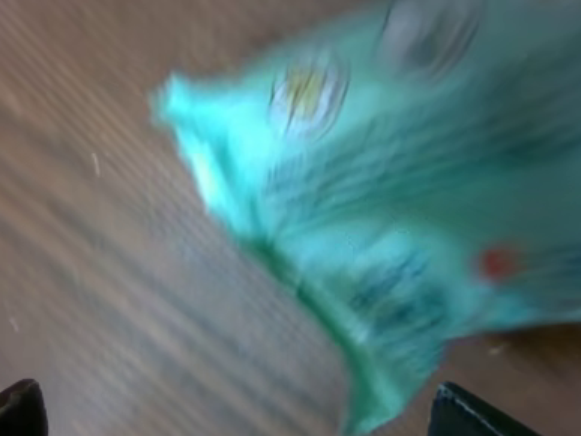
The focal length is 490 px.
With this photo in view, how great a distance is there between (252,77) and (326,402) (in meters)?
0.088

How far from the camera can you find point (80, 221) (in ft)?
0.476

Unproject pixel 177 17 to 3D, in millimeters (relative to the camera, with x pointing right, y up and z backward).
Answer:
(-26, 47, -112)

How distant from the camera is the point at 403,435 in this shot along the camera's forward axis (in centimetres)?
12.9

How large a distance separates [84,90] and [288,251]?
0.071 m

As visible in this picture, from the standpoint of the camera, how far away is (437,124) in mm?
101

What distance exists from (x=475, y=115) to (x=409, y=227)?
0.084ft

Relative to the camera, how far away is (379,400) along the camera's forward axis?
127 millimetres

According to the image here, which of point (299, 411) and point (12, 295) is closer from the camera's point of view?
point (299, 411)

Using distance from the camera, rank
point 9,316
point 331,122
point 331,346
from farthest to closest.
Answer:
1. point 9,316
2. point 331,346
3. point 331,122

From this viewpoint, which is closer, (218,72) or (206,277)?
(218,72)

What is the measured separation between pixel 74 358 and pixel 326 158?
122 millimetres

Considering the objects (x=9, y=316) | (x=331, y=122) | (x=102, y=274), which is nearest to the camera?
(x=331, y=122)

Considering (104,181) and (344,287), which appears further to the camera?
(104,181)

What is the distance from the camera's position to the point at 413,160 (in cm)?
10.4

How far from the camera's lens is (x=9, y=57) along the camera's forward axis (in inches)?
5.25

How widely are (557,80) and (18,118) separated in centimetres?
13.8

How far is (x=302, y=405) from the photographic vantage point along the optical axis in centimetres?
13.8

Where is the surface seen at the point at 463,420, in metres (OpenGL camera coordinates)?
(0.028, -0.034, -0.083)

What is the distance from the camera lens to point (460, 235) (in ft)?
0.342

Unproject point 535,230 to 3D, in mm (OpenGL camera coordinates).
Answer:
(48, -3, -101)

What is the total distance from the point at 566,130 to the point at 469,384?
6.0 cm

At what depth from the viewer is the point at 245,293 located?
13.2 cm
